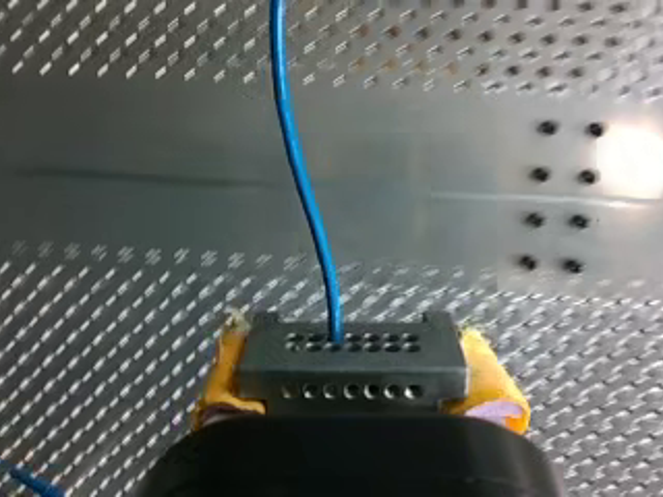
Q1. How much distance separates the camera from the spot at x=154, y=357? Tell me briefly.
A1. The spot at x=154, y=357 sits 18.5 in from the camera.

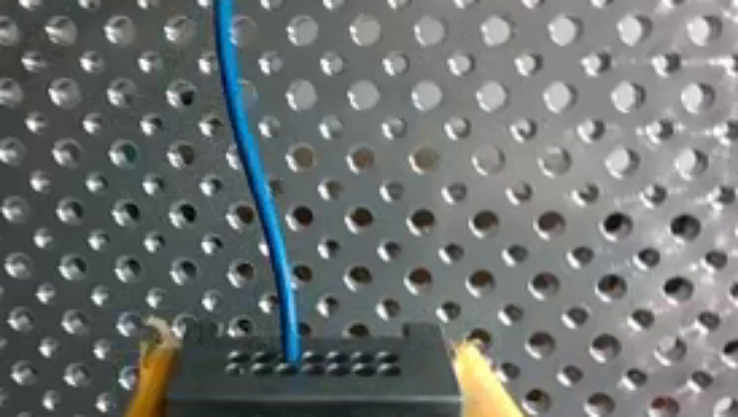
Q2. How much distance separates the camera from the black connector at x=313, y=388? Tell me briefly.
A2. The black connector at x=313, y=388 sits 4.3 in from the camera.

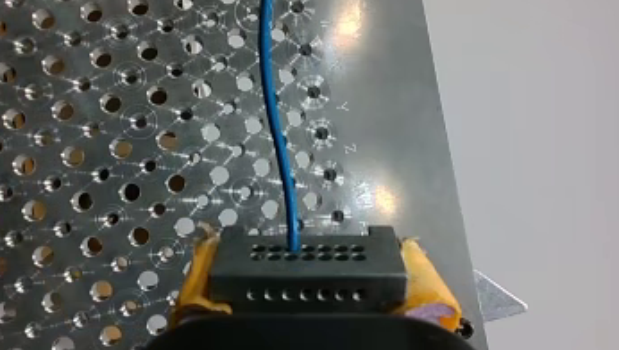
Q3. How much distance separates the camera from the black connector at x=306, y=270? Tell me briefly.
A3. The black connector at x=306, y=270 sits 4.2 in from the camera.

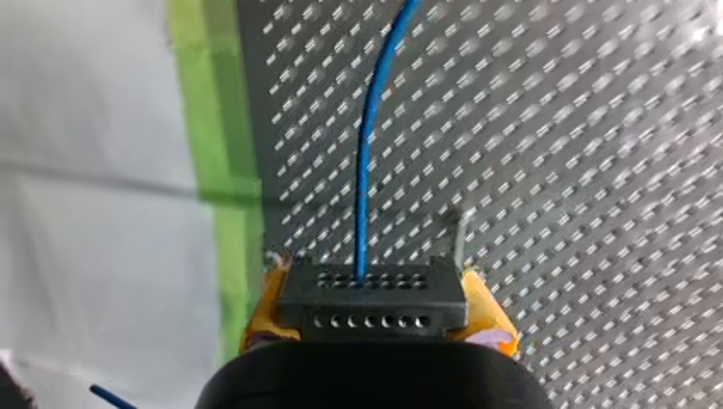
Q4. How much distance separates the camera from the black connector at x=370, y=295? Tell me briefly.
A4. The black connector at x=370, y=295 sits 4.3 in from the camera.

